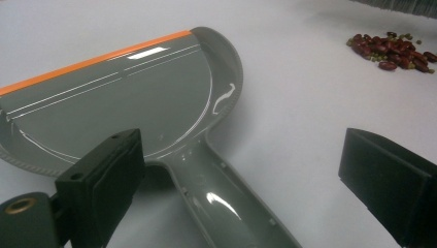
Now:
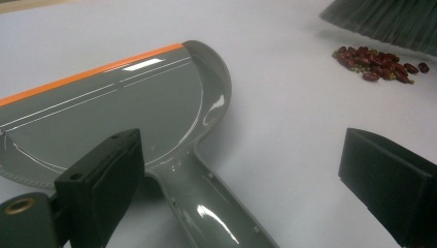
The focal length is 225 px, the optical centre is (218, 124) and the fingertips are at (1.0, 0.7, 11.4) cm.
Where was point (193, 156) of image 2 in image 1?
[204, 145]
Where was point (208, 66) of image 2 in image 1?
[217, 54]
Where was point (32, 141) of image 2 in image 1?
[38, 129]
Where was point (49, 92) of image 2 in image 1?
[53, 80]
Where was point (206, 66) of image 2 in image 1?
[215, 54]
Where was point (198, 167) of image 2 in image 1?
[210, 157]
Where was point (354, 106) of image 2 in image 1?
[369, 97]
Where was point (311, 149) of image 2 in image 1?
[325, 140]
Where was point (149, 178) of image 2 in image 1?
[158, 167]
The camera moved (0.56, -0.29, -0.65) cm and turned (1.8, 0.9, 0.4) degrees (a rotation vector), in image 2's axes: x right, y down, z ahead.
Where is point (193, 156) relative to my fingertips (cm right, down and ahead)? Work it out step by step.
In image 1: (204, 145)
Lens distortion: small
Corrected for the turn = (204, 145) rotated by (-1.8, -0.9, -0.4) degrees = (201, 152)
Disparity in x = 201 - 193 = 8 px, too small to triangulate
Depth by eye ≈ 12.4 cm
Right of the camera = (x - centre x) · depth / focal length = (193 - 218) · 12.4 / 225 = -1.4 cm
Down from the camera = (y - centre y) · depth / focal length = (156 - 124) · 12.4 / 225 = 1.8 cm
Offset = (right, down, depth) - fingertips = (-1.4, 1.8, 12.4) - (1.0, 0.7, 11.4) = (-2.4, 1.1, 1.0) cm
If I closed now, would that point be between the fingertips? maybe
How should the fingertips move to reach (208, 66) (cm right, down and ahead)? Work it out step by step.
In image 1: (217, 54)
Lens distortion: small
Corrected for the turn = (217, 54) rotated by (-1.8, -0.9, -0.4) degrees = (213, 62)
Disparity in x = 213 - 208 = 5 px, too small to triangulate
Depth by eye ≈ 22.2 cm
Right of the camera = (x - centre x) · depth / focal length = (208 - 218) · 22.2 / 225 = -1.0 cm
Down from the camera = (y - centre y) · depth / focal length = (66 - 124) · 22.2 / 225 = -5.7 cm
Offset = (right, down, depth) - fingertips = (-1.0, -5.7, 22.2) - (1.0, 0.7, 11.4) = (-2.0, -6.4, 10.8) cm
If I closed now, would that point be between the fingertips? no
